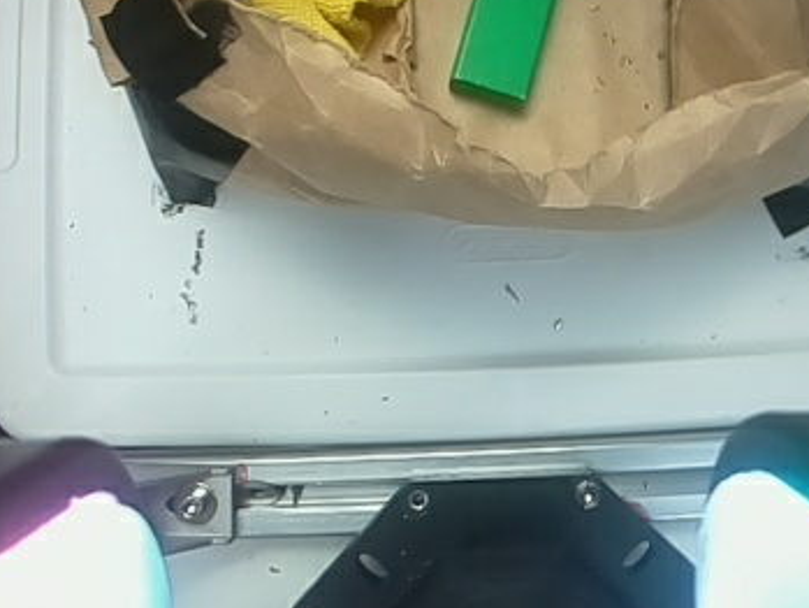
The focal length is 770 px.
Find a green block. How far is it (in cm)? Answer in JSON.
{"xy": [508, 17], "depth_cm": 28.7}
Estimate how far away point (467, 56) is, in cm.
28.6
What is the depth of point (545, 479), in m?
0.256
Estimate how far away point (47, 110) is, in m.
0.300
